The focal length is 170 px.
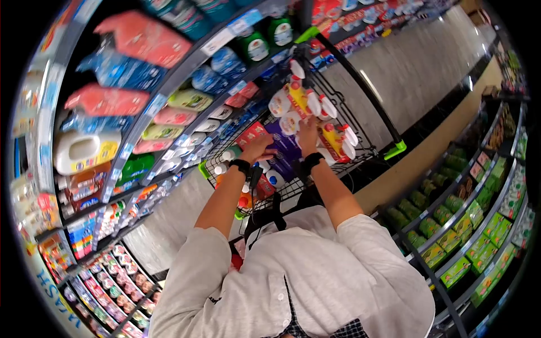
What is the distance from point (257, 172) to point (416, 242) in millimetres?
1218

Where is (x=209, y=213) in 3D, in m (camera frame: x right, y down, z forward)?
(-0.151, 0.103, 0.370)

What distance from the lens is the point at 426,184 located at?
115.8 centimetres

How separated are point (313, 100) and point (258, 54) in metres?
0.266

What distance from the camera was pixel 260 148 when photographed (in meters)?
0.530

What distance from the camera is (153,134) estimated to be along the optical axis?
55.5 centimetres

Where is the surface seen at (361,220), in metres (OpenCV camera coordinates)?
(0.197, 0.119, 0.349)

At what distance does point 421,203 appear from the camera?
1.108 m

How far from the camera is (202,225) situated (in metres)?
0.346

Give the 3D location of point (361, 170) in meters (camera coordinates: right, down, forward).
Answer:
(0.841, 0.015, 1.532)

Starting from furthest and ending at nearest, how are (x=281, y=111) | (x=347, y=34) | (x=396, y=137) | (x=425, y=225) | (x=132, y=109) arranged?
(x=425, y=225), (x=347, y=34), (x=281, y=111), (x=396, y=137), (x=132, y=109)

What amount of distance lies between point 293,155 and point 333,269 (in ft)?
2.283

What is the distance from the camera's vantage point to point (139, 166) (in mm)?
690

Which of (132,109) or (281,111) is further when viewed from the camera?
(281,111)

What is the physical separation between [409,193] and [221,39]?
6.274ft

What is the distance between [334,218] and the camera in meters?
0.418

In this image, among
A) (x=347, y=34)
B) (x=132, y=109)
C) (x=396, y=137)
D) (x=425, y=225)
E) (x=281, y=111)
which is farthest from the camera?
(x=425, y=225)

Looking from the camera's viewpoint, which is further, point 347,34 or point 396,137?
point 347,34

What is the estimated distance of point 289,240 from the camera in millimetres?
357

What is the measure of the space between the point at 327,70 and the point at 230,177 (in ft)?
4.679

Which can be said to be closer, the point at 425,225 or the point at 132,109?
the point at 132,109

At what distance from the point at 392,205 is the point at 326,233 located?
134.3cm

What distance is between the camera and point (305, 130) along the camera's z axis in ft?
1.720
